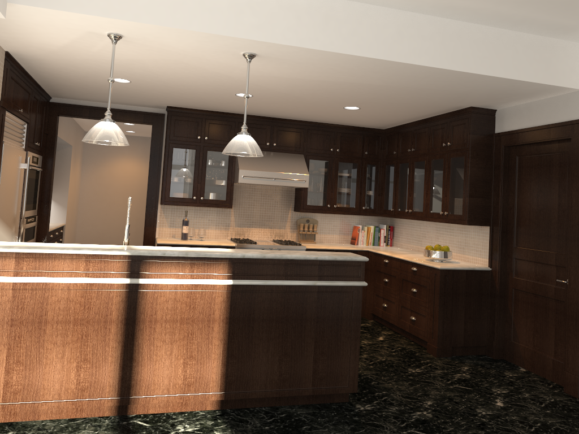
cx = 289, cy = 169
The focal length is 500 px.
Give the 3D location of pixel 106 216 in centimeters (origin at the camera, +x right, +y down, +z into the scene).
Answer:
(-355, 91, 967)

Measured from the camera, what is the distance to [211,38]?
11.6 ft

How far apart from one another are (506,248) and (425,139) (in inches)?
64.5

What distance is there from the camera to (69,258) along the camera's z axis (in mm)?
3180

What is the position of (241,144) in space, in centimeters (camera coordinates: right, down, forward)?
(-35, -18, 369)

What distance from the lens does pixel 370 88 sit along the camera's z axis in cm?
474

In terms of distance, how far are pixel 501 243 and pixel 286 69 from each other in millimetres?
2893

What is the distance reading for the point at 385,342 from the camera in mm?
5475

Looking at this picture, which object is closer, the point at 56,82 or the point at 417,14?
the point at 417,14

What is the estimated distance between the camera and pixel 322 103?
560 centimetres

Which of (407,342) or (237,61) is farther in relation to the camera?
(407,342)

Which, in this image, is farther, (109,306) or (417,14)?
(417,14)

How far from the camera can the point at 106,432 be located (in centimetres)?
305

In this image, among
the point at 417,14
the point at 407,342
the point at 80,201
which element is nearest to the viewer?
the point at 417,14

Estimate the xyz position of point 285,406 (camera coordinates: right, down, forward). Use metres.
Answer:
(-0.03, 1.71, 3.61)

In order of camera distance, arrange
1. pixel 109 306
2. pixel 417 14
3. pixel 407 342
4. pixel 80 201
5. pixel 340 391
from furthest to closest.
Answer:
pixel 80 201 → pixel 407 342 → pixel 417 14 → pixel 340 391 → pixel 109 306

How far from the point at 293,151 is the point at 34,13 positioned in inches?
158

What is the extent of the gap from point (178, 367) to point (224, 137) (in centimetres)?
364

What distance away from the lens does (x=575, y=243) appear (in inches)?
168

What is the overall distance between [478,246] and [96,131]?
13.5 feet

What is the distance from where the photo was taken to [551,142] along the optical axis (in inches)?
185

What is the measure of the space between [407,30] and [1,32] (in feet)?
9.99

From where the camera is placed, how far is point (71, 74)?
16.1 feet
